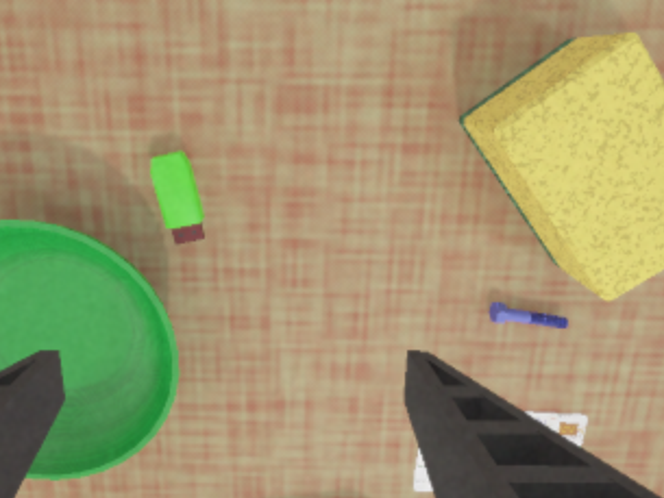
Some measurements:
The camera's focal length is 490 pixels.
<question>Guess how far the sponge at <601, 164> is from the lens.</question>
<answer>0.194 m or so.</answer>
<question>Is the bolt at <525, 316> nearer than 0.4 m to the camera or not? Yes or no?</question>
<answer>yes</answer>
